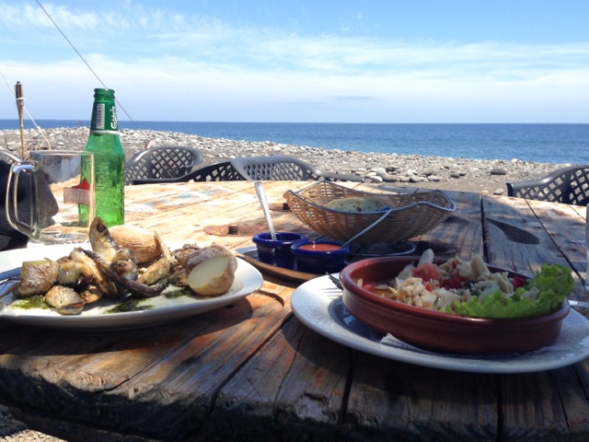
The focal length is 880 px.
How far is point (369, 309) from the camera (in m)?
0.94
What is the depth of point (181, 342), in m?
0.98
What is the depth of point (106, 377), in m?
0.91
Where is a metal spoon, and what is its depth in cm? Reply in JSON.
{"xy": [265, 208], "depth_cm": 134.1}
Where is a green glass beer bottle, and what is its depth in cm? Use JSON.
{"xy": [106, 158], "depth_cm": 132.4}
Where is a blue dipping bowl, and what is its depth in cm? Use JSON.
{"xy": [319, 258], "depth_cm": 116.6}
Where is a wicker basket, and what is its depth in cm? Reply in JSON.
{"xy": [352, 224], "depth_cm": 130.7}
